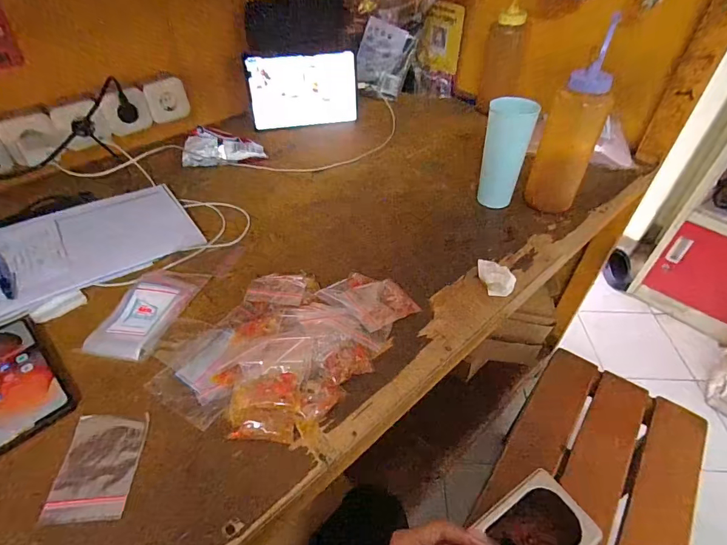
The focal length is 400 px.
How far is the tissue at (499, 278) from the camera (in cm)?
57.9
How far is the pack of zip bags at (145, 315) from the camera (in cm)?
52.3
